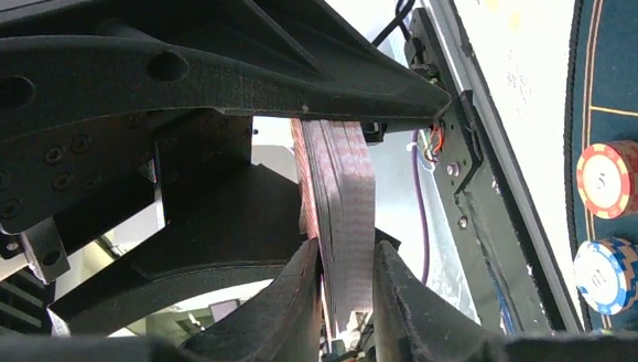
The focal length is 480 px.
Q: the spot at (253, 225) vs the spot at (185, 7), which is further away
Use a full sentence.
A: Checking the spot at (253, 225) against the spot at (185, 7), the farther from the camera turns out to be the spot at (253, 225).
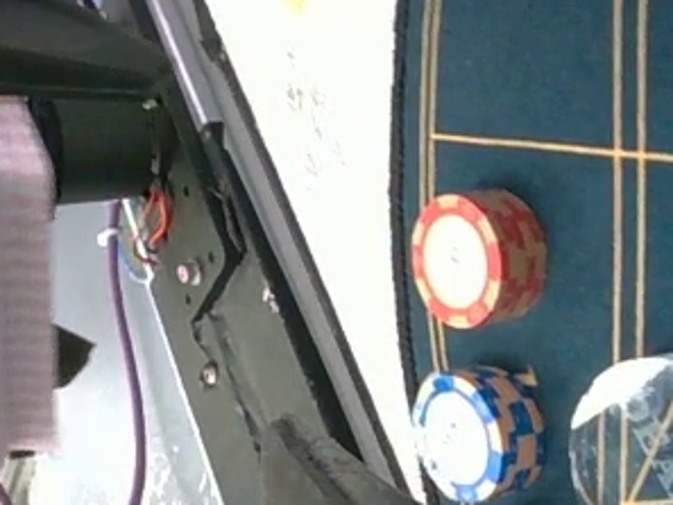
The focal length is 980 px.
Q: the spot at (660, 109) vs the spot at (3, 286), which is further away
Use a full sentence.
A: Checking the spot at (660, 109) against the spot at (3, 286), the farther from the camera turns out to be the spot at (660, 109).
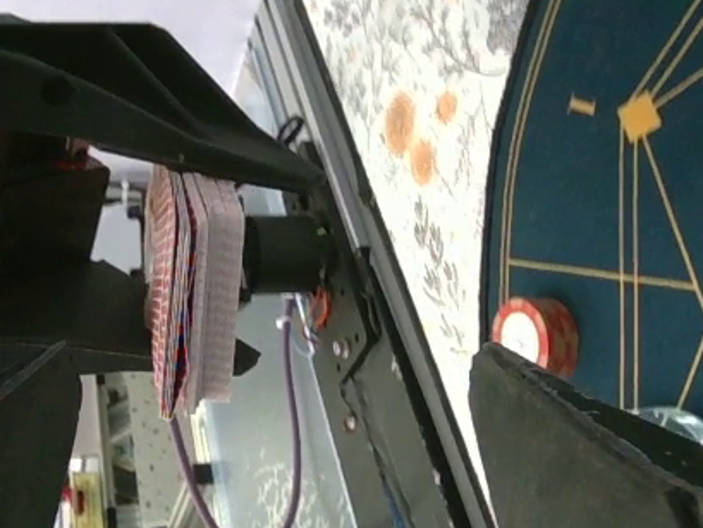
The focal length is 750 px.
Q: the spot at (286, 496) vs the spot at (40, 54), which is further away
Use a full sentence.
A: Checking the spot at (286, 496) against the spot at (40, 54), the farther from the camera turns out to be the spot at (286, 496).
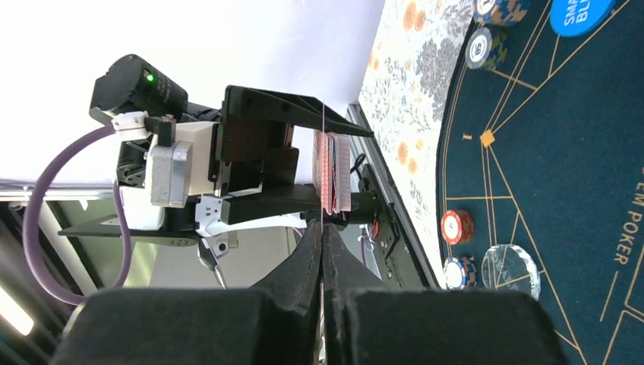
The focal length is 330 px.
Q: the spot at (131, 105) vs the spot at (47, 98), which is further away
Use a full sentence.
A: Checking the spot at (131, 105) against the spot at (47, 98), the farther from the camera turns out to be the spot at (47, 98).
